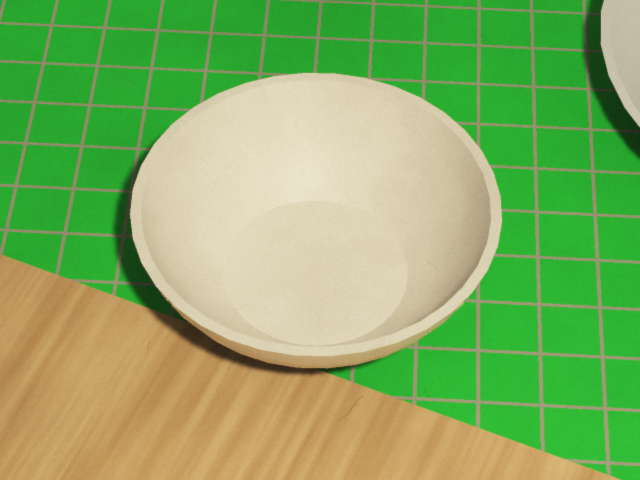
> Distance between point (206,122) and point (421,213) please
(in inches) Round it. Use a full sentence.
The distance of point (206,122) from point (421,213) is about 3 in.
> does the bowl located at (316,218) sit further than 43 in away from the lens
no
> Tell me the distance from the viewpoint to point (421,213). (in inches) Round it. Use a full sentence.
The camera depth at point (421,213) is 21 in.
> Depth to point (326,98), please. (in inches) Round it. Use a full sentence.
Point (326,98) is at a depth of 21 in.
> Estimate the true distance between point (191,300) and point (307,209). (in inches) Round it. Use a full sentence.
distance from point (191,300) to point (307,209) is roughly 2 in
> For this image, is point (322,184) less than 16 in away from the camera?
no
